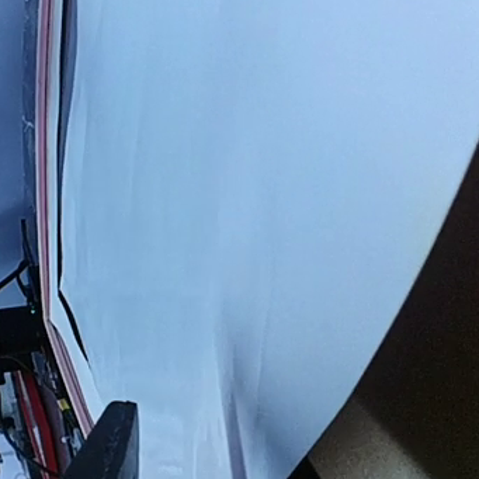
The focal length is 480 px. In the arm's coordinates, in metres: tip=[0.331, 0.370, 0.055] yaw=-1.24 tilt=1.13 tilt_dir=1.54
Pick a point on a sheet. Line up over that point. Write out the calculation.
Sheet: at (302, 7)
Going straight down, the gripper lands at: (328, 374)
Offset right in the picture ≈ -0.012 m
Offset up in the picture ≈ 0.091 m
Picture right, in the arm's axes = (cos(yaw), sin(yaw)) = (cos(-1.24), sin(-1.24)) = (0.325, -0.946)
Picture up, in the arm's axes = (-sin(yaw), cos(yaw)) = (0.946, 0.325)
Move = offset right × picture right + offset up × picture up = -0.012 × (0.325, -0.946) + 0.091 × (0.946, 0.325) = (0.082, 0.041) m
New position = tip + move = (0.331, 0.370) + (0.082, 0.041) = (0.413, 0.411) m
Length of the move = √(0.082² + 0.041²) = 0.092 m
Lined up before moving (within 0.02 m)? 0.092 ≥ 0.02, so no
